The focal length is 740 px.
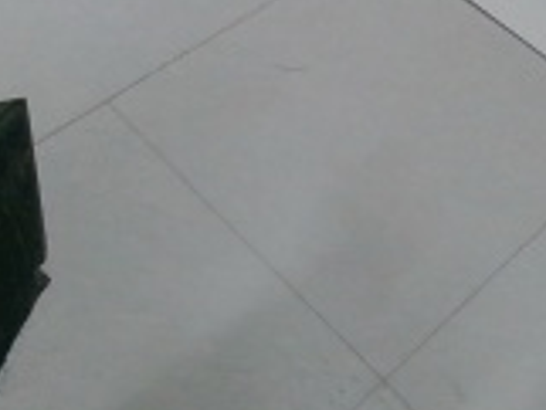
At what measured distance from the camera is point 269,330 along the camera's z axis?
14.7 centimetres

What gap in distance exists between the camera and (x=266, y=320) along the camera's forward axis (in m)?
0.148

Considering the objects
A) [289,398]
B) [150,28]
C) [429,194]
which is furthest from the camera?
[150,28]

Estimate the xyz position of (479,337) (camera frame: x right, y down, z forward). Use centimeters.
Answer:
(4.2, 2.7, 15.0)

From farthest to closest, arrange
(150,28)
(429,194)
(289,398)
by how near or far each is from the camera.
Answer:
1. (150,28)
2. (429,194)
3. (289,398)

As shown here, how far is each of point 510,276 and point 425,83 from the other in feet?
0.181

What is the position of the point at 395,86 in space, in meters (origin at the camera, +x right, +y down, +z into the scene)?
(0.030, -0.030, 0.184)

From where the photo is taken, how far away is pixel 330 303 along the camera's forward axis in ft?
0.497

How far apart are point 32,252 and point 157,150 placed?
0.068m

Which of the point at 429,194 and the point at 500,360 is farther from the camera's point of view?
the point at 429,194

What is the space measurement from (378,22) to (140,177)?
3.09 inches

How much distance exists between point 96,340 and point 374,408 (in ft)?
0.181

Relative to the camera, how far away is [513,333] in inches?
5.96

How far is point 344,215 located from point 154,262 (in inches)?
1.69

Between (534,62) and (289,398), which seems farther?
(534,62)

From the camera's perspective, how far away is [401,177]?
6.69 inches

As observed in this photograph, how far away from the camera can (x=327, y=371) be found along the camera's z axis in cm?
14.3

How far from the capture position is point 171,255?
154 mm

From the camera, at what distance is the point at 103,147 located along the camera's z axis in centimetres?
16.7

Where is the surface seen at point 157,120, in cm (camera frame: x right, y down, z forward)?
(-2.7, -2.0, 17.2)

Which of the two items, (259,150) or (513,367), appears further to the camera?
(259,150)

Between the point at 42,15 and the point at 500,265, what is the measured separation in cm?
12.8

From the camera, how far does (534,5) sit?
0.204 metres
